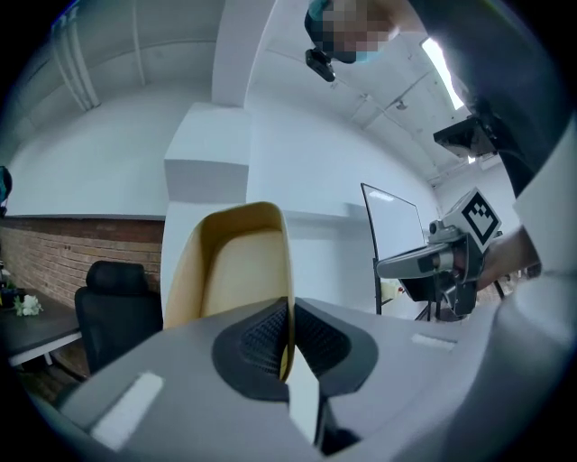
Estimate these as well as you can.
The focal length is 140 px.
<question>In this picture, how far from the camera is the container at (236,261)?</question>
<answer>Its depth is about 155mm.</answer>
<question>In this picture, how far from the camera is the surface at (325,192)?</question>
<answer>Its depth is about 948mm.</answer>
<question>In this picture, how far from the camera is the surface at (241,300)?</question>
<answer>Its depth is about 138mm.</answer>
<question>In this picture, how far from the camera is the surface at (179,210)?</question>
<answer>Its depth is about 549mm.</answer>
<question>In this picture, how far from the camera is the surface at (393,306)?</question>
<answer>Its depth is about 1089mm.</answer>
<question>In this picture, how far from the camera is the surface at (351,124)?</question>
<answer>Its depth is about 1524mm.</answer>
